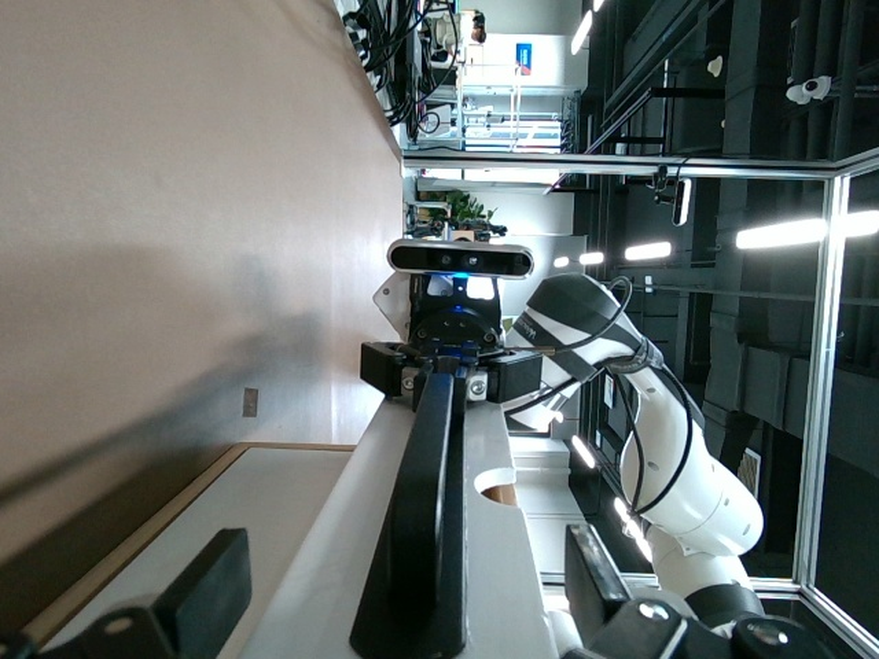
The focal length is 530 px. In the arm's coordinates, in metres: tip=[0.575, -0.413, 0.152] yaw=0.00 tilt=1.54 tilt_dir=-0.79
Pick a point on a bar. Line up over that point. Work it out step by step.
Bar: pixel (433, 482)
Where the gripper would land: (410, 536)
Gap right in the picture ≈ 0.009 m
Gap up in the picture ≈ 0.020 m
Picture right, in the arm's axes = (cos(yaw), sin(yaw)) = (cos(0.00), sin(0.00)) = (1.000, 0.000)
Picture up, in the arm's axes = (-sin(yaw), cos(yaw)) = (0.000, 1.000)
Move = gap right × picture right + gap up × picture up = 0.009 × (1.000, 0.000) + 0.020 × (0.000, 1.000) = (0.009, 0.020) m
Goal = tip + move = (0.575, -0.413) + (0.009, 0.020) = (0.584, -0.393) m
Distance to move = √(0.009² + 0.020²) = 0.022 m
Lined up to begin with (within 0.02 m)? 0.022 ≥ 0.02, so no
